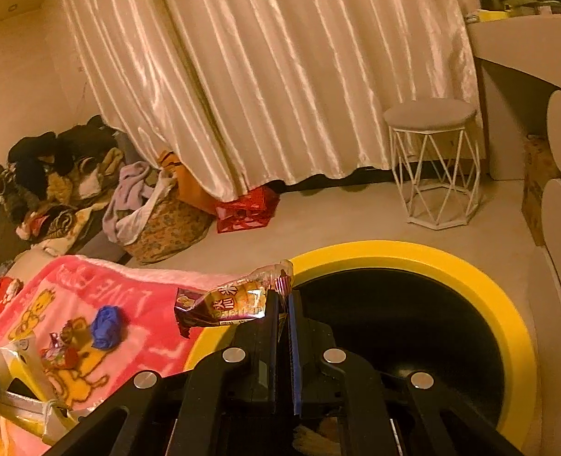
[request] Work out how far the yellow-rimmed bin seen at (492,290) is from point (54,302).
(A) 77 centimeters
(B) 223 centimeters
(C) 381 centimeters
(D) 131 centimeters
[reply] (A) 77 centimeters
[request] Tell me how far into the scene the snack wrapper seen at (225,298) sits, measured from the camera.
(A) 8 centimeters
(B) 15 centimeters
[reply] (B) 15 centimeters
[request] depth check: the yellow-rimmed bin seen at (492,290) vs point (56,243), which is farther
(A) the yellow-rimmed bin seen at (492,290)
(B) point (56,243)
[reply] (B) point (56,243)
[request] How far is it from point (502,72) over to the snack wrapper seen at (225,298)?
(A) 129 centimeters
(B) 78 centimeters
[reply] (A) 129 centimeters
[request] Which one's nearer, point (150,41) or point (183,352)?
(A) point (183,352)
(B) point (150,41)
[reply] (A) point (183,352)
